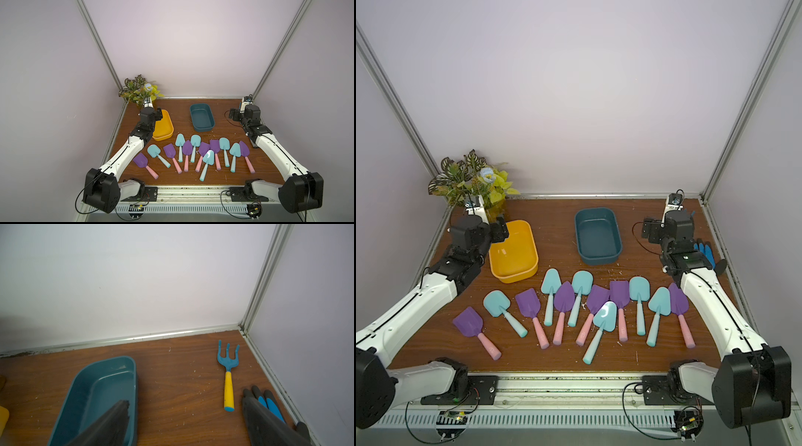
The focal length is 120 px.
Q1. How far must the jaws travel forward to reach the level of the teal box at (107, 362) in inches? Digits only.
A1. 9.5

Q2. How far must the jaws travel forward to reach the level of the yellow handle at (229, 392) in inches? Digits only.
A2. 7.3

Q3. How far across, left or right, is the yellow handle at (229, 392) from the jaws in inches?
A3. 5.0 to the right

Q4. Could you work out how far sideways the hand needs to shift to line up with the teal box at (107, 362) in inches?
A4. 9.2 to the left

